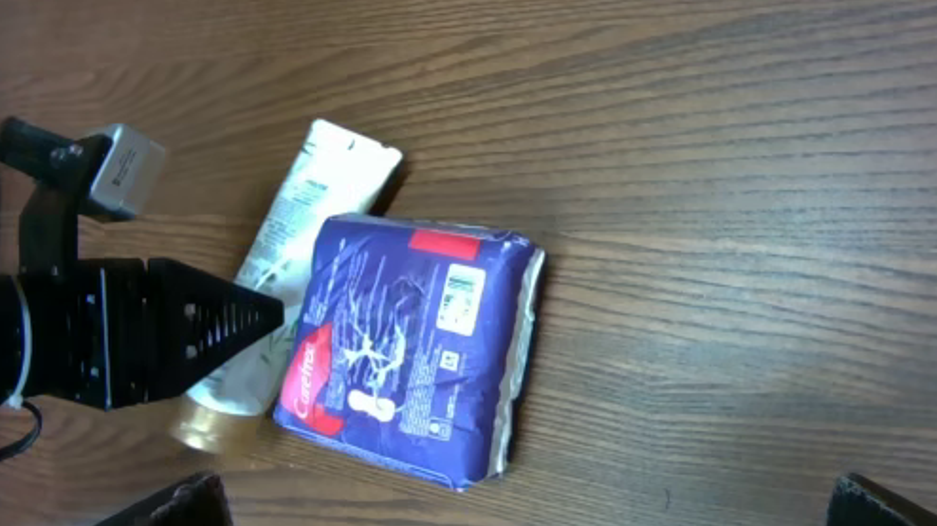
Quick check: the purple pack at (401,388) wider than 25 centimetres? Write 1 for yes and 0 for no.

0

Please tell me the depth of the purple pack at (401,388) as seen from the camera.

30.5 centimetres.

